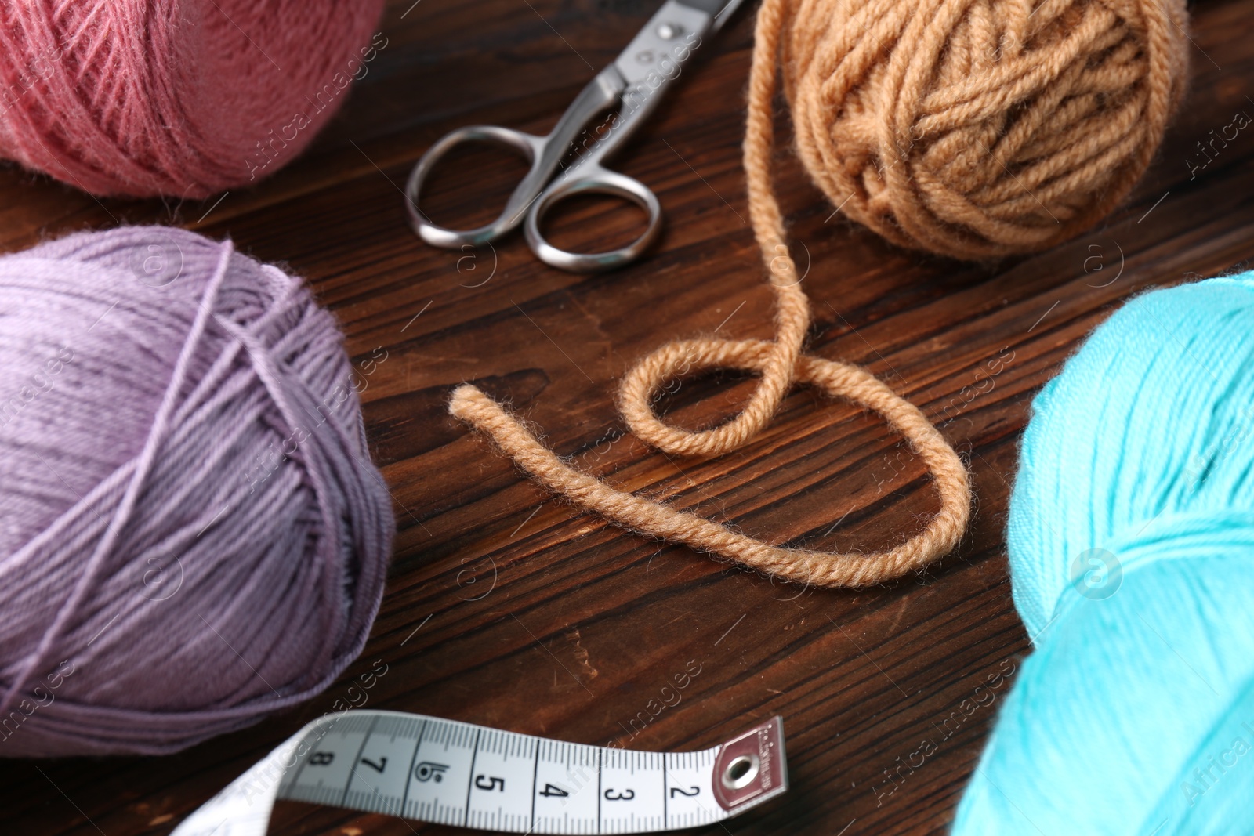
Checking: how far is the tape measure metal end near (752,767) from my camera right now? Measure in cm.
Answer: about 24.8 cm
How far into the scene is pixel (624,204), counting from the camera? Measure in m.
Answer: about 0.329 m
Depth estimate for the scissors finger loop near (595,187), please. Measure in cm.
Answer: about 32.7 cm
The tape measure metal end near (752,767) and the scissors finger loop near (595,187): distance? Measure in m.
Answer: about 0.128 m
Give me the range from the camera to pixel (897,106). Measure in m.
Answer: about 0.283 m
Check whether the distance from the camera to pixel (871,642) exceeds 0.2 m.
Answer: yes
